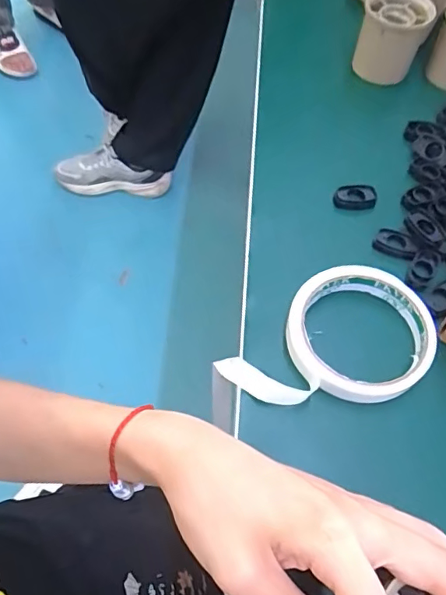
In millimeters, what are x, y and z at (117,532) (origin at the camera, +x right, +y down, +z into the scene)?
(-94, 212, 428)

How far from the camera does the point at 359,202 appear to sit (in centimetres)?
39.4

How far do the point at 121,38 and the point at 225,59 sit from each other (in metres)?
0.253

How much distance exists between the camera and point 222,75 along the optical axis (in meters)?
1.162

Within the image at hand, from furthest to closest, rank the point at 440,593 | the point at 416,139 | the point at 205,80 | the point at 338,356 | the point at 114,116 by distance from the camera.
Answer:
the point at 114,116 → the point at 205,80 → the point at 416,139 → the point at 338,356 → the point at 440,593

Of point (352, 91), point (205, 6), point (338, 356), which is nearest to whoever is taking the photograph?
point (338, 356)

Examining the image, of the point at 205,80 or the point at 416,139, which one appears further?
the point at 205,80

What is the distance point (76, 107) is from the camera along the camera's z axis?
55.79 inches

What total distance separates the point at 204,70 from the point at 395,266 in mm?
891

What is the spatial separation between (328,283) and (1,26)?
58.17 inches

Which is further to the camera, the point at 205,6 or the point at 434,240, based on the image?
the point at 205,6

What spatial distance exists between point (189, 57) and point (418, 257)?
2.817 ft

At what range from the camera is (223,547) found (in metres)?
0.203

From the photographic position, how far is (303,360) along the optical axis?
1.015 ft

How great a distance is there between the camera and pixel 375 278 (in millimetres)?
342

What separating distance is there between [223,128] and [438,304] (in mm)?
962

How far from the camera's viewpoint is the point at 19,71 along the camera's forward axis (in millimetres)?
1453

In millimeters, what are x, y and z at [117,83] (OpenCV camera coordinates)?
(-214, -422, 1081)

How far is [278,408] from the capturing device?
341 millimetres

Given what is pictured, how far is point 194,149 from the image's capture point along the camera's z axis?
49.02 inches

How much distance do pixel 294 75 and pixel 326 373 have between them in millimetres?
288

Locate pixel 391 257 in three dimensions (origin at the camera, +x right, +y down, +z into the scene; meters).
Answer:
(0.121, -0.027, 0.369)

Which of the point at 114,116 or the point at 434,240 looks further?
the point at 114,116
